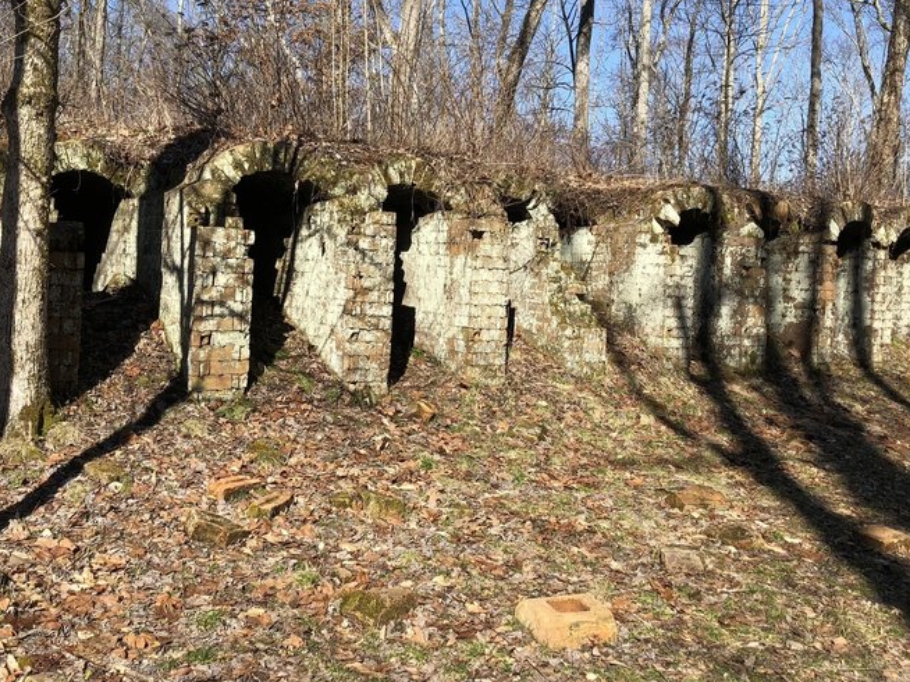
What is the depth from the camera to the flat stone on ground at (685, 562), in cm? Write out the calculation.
Opposite edges: (659, 559), (704, 561)
True span across the view: about 33.8 cm
Span in the image = sqrt((704 - 659)^2 + (561 - 559)^2) = 45 px
Focal length: about 820 px
Distance from the camera = focal length * true span / span in the image = 820 * 33.8 / 45 = 615.9 cm
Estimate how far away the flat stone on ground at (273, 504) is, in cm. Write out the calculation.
Opposite edges: (247, 514), (293, 496)
True span across the view: about 39.6 cm
Span in the image = sqrt((293 - 247)^2 + (514 - 496)^2) = 49 px
Distance from the camera = focal length * true span / span in the image = 820 * 39.6 / 49 = 662.7 cm
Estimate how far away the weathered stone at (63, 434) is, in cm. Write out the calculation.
Opposite edges: (43, 438), (83, 438)
True span across the view: about 34.3 cm
Span in the image = 83 - 43 = 40 px
Distance from the camera = focal length * true span / span in the image = 820 * 34.3 / 40 = 703.1 cm
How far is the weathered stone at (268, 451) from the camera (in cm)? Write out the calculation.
Opposite edges: (248, 448), (289, 453)
True span across the view: about 38.3 cm
Span in the image = sqrt((289 - 248)^2 + (453 - 448)^2) = 41 px
Distance from the camera = focal length * true span / span in the image = 820 * 38.3 / 41 = 766.0 cm
